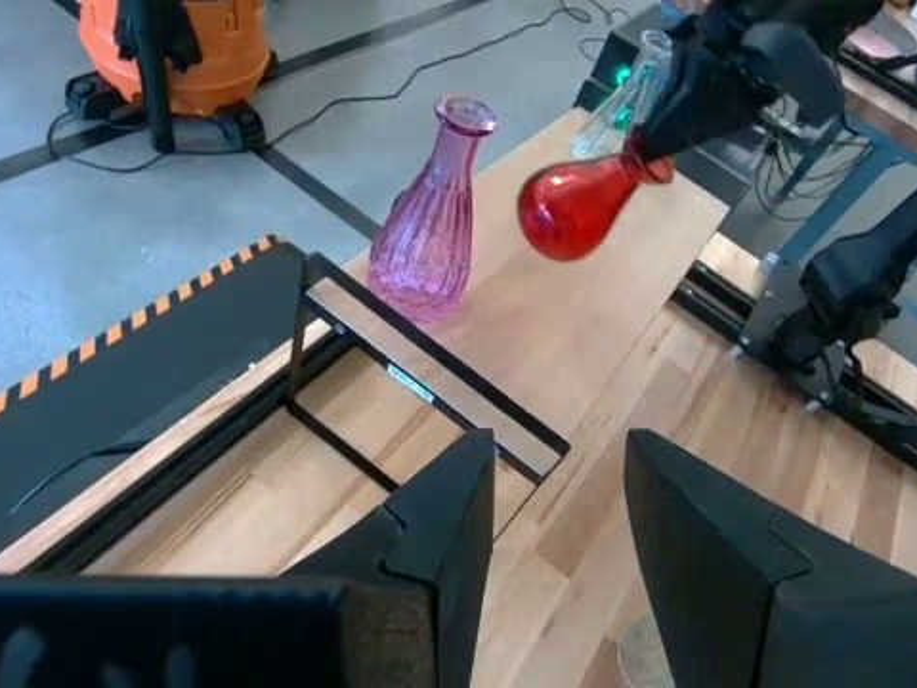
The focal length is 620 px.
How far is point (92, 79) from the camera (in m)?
1.750
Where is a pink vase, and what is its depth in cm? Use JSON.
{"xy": [421, 245], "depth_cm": 39.2}
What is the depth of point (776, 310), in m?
0.764
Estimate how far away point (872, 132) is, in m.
1.464
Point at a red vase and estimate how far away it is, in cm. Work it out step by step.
Pixel: (574, 197)
Edge pixels: (529, 242), (633, 150)
Apparent span = √((633 − 529)² + (242 − 150)²) = 139 px
True span ≈ 9.0 cm
Depth = focal length × true span / apparent span = 620 × 9.0 / 139 = 40.1 cm
